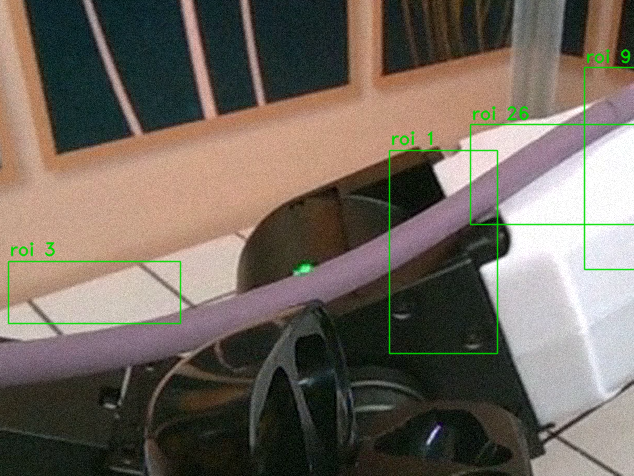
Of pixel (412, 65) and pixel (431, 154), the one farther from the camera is pixel (412, 65).
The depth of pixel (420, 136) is 37.4 inches.
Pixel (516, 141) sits 7.9 inches from the camera.
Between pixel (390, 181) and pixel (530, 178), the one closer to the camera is pixel (530, 178).
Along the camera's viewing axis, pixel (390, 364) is 6.7 inches out.
